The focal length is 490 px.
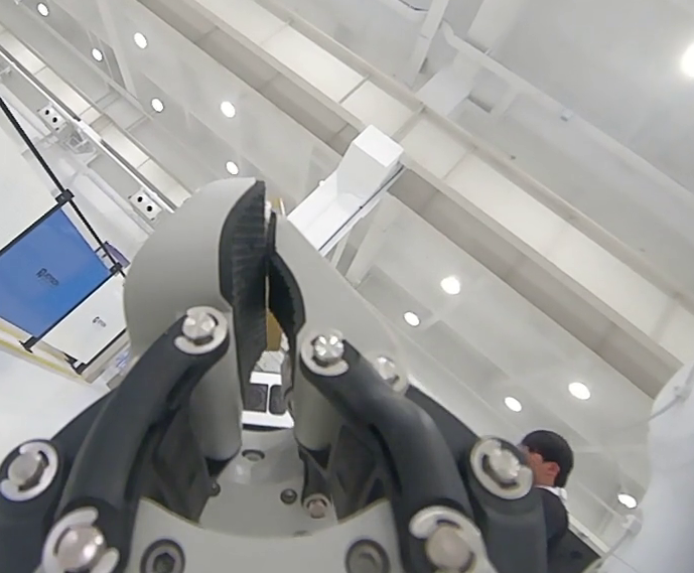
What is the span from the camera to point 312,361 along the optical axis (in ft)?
0.34

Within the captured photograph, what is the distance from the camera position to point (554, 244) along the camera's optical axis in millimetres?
4699

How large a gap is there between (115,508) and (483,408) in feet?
24.68

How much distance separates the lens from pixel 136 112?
6.88 m

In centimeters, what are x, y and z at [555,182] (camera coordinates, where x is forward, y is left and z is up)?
(478.9, -200.2, 100.1)

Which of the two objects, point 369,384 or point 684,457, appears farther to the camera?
point 684,457

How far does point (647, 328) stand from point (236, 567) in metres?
5.30

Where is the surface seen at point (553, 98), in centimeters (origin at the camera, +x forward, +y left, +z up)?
(416.8, -177.7, 161.1)

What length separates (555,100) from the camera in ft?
13.66

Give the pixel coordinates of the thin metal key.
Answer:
(273,212)

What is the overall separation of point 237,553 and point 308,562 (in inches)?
0.41

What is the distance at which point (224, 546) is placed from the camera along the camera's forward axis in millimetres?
72

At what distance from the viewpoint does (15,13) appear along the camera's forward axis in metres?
6.44

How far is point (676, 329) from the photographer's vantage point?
464.7cm

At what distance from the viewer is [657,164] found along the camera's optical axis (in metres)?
4.15

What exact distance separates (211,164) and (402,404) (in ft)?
24.41
